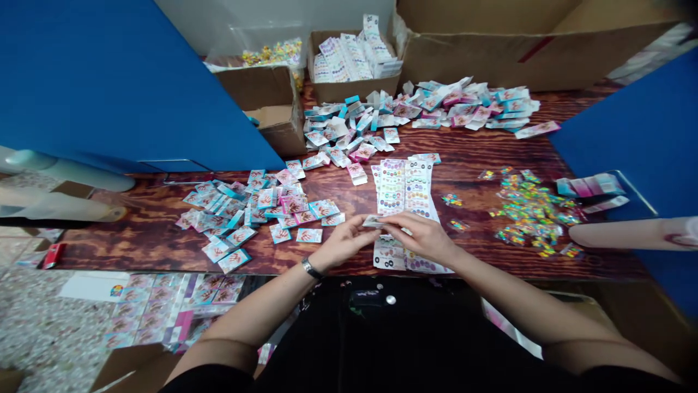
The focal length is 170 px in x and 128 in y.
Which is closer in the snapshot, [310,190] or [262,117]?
[310,190]

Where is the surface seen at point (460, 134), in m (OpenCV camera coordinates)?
(0.384, -0.269, 0.560)

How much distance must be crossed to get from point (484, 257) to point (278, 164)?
1.971 ft

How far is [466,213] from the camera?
44.1 cm

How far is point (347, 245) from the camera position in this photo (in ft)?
0.857

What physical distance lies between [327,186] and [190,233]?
394mm

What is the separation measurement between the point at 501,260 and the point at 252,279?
694mm

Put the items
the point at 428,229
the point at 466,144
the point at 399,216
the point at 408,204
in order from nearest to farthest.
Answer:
the point at 428,229 < the point at 399,216 < the point at 408,204 < the point at 466,144

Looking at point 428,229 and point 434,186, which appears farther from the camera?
point 434,186

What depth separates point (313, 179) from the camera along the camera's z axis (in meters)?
0.499

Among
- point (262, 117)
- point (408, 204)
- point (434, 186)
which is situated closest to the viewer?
point (408, 204)

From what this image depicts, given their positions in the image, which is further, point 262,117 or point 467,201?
point 262,117

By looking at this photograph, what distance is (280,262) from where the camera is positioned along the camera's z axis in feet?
1.347

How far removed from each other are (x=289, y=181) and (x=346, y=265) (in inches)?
12.56

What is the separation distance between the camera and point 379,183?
0.478m

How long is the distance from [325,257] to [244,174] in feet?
1.453

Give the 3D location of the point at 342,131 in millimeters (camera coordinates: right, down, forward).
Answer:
(-2, -248, 492)

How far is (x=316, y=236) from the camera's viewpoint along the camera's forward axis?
0.415 meters

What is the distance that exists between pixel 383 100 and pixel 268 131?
1.193 ft

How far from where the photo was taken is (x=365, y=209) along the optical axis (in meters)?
0.459

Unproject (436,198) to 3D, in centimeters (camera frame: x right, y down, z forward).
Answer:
(25.0, 0.9, 45.9)

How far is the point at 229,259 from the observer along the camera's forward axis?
401 millimetres

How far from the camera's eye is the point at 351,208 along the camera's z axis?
1.517 feet
